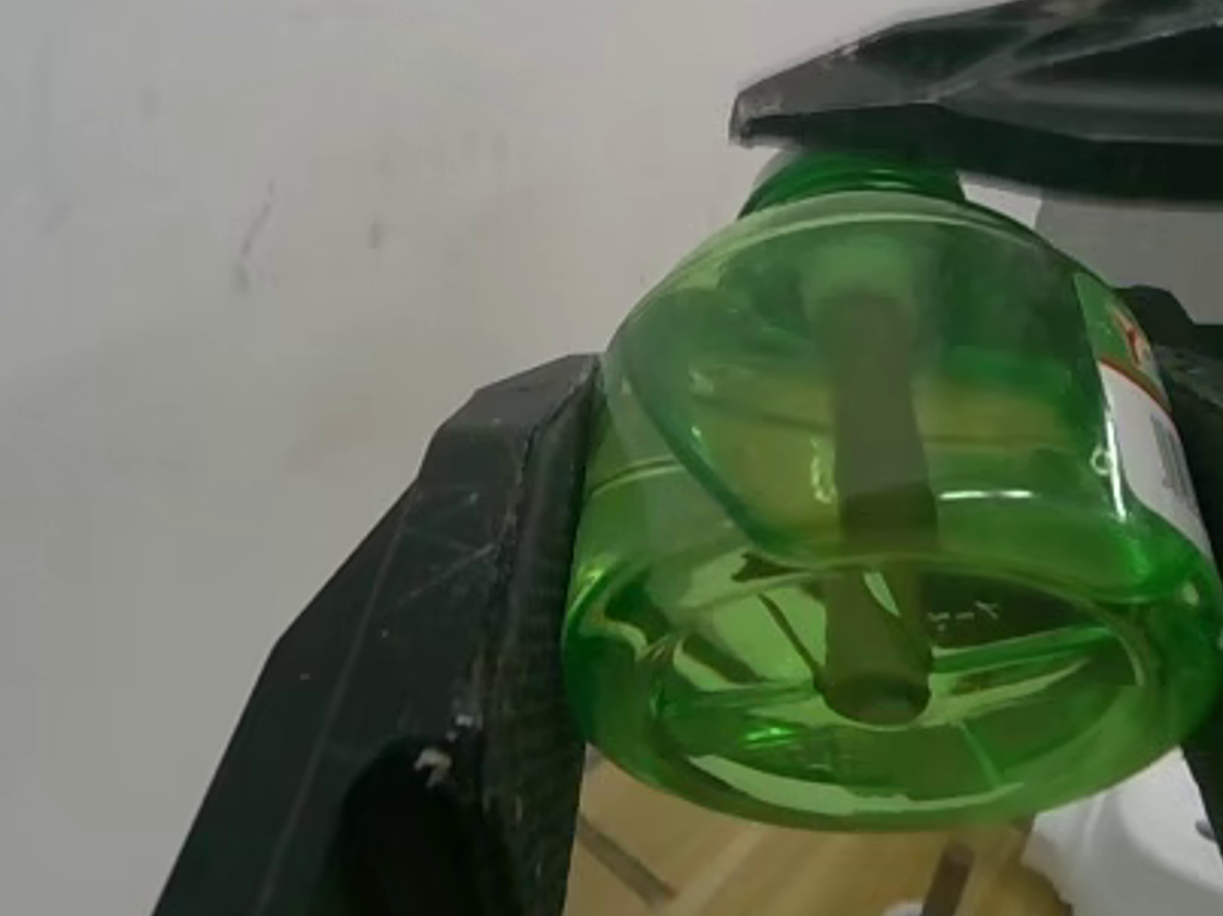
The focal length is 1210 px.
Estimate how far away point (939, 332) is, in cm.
7.9
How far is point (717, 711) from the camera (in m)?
0.076
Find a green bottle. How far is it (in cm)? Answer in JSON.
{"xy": [899, 586], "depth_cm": 6.9}
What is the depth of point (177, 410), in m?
0.273
